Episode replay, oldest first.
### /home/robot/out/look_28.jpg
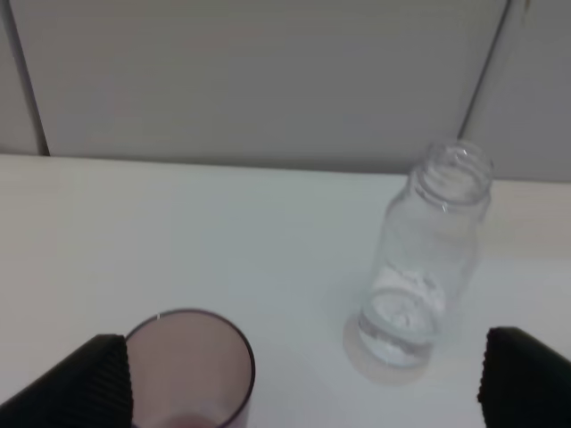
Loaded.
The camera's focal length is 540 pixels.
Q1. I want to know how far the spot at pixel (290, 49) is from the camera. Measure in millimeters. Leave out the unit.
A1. 491

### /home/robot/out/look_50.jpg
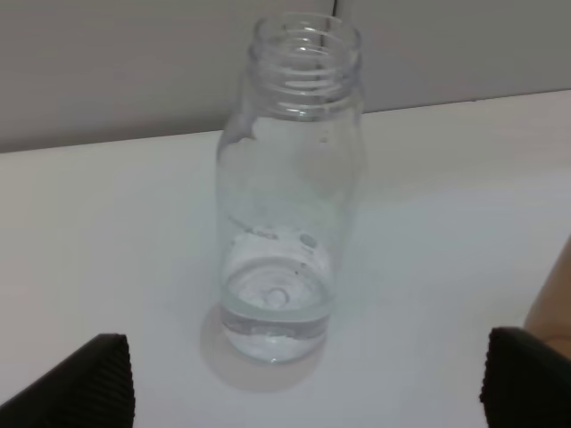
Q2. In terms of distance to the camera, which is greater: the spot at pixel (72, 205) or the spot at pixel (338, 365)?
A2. spot at pixel (72, 205)

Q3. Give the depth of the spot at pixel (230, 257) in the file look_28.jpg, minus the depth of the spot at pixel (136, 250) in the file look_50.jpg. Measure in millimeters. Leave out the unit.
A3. 137

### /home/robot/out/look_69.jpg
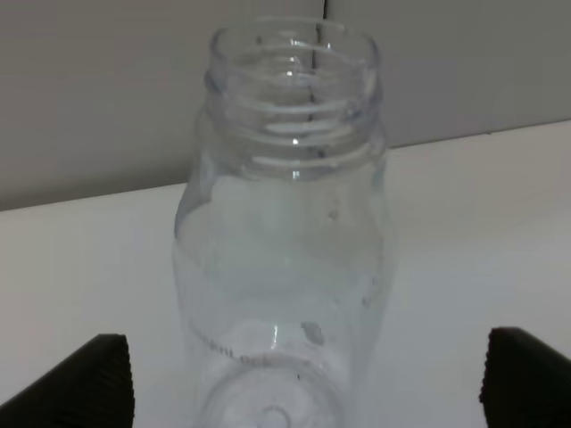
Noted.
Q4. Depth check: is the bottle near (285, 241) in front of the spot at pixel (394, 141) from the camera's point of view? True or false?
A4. True.

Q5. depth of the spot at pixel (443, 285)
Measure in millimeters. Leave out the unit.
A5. 318

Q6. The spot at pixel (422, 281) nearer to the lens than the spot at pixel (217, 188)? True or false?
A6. True.

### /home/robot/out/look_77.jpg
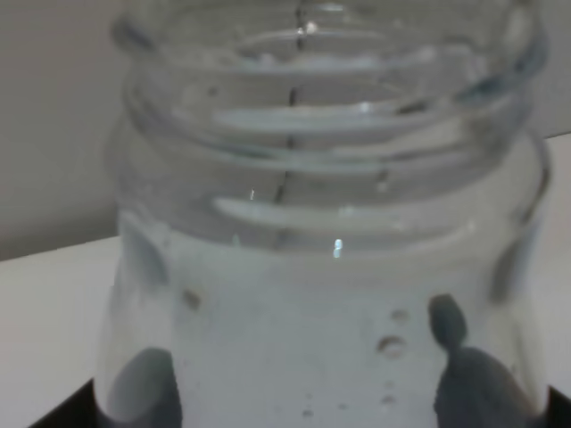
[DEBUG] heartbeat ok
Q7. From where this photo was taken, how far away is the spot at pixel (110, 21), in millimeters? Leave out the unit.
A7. 267

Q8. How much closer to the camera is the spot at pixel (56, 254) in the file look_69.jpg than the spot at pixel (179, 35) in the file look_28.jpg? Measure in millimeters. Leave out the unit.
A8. 162

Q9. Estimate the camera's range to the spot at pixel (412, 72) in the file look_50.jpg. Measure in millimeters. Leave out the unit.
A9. 508

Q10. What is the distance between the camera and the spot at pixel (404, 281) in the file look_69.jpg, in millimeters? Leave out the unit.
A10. 317

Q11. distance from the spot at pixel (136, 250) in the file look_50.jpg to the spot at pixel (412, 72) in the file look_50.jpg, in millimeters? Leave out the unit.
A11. 309

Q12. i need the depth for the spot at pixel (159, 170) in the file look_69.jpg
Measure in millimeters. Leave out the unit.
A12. 396

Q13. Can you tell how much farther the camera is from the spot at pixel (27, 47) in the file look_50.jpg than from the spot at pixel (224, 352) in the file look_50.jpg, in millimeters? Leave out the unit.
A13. 93

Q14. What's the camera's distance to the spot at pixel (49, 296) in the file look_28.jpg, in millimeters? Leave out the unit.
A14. 415

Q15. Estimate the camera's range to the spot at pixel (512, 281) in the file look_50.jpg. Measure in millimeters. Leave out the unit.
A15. 366

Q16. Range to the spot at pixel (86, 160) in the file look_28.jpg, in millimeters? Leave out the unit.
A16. 556

